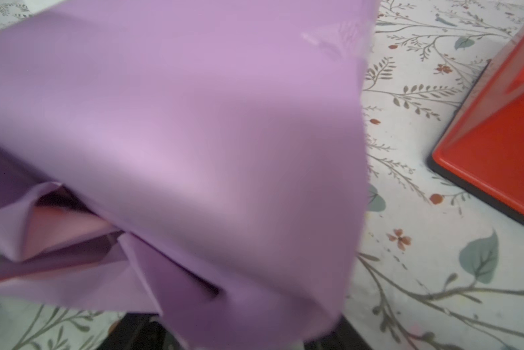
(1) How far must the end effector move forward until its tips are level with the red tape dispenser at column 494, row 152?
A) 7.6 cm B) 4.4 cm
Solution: B
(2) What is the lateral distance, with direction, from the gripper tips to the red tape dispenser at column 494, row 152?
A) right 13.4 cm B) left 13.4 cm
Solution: A
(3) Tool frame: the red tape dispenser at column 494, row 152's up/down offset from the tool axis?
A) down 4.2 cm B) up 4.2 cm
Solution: B
